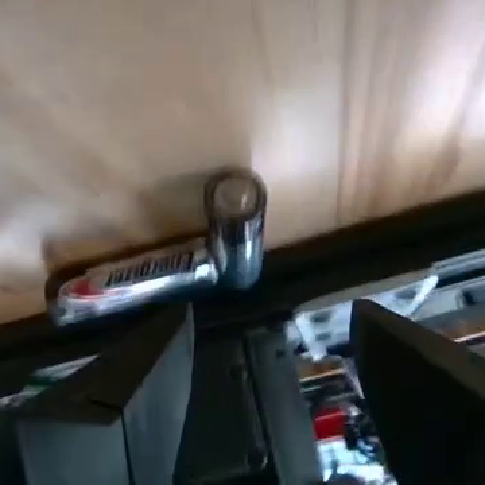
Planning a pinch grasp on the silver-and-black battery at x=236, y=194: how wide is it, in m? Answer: 0.014 m
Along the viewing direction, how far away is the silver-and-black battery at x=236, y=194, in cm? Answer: The depth is 10.5 cm.
